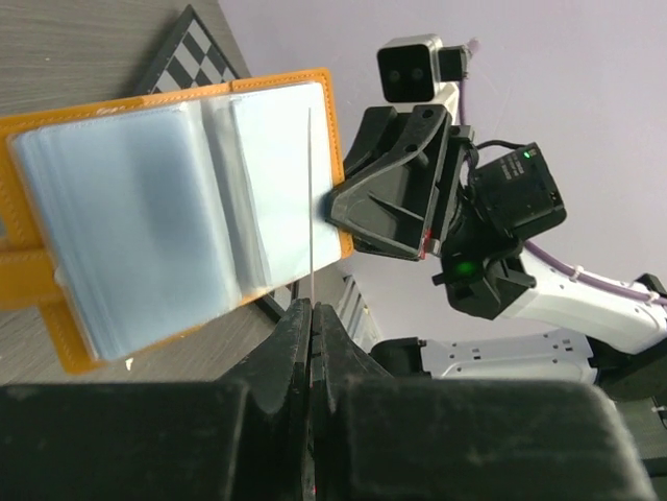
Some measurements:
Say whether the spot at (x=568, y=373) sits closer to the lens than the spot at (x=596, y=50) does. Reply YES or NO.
YES
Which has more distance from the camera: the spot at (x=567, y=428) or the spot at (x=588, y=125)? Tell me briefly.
The spot at (x=588, y=125) is further.
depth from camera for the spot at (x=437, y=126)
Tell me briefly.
28.8 cm.
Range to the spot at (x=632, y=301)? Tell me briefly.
Roughly 46.9 cm.
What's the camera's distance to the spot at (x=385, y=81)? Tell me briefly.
33.7 cm, roughly.
